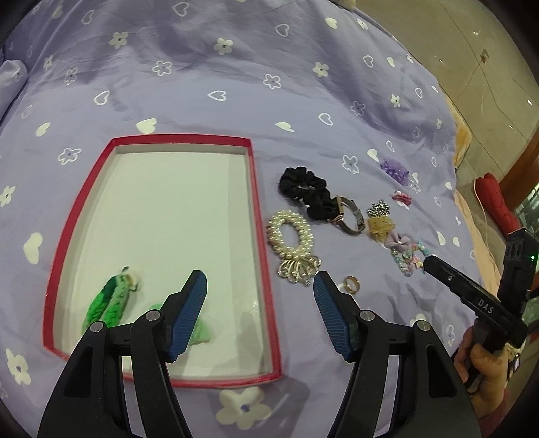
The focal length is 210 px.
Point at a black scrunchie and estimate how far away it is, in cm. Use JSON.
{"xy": [298, 183], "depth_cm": 27.8}
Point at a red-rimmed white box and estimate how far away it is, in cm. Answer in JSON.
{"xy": [167, 206], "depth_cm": 22.3}
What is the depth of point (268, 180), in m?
0.28
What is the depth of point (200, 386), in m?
0.11
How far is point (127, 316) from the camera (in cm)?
14.5
